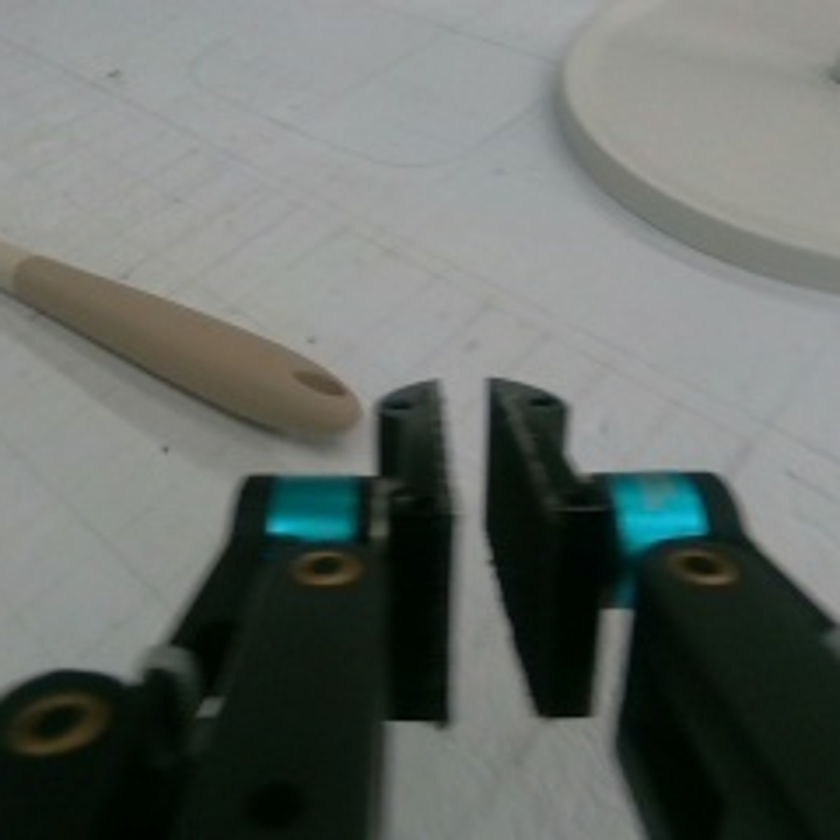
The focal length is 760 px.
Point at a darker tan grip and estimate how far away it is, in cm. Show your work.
Location: (218, 358)
Edges: (171, 379), (200, 311)
Apparent size = √((200 − 171)² + (379 − 311)²) = 74 px
Physical size ≈ 1.9 cm
Depth = focal length × physical size ÷ apparent size = 760 × 1.9 ÷ 74 = 19.5 cm
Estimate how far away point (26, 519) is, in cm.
17.9
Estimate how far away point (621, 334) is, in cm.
20.6
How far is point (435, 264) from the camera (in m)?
0.23
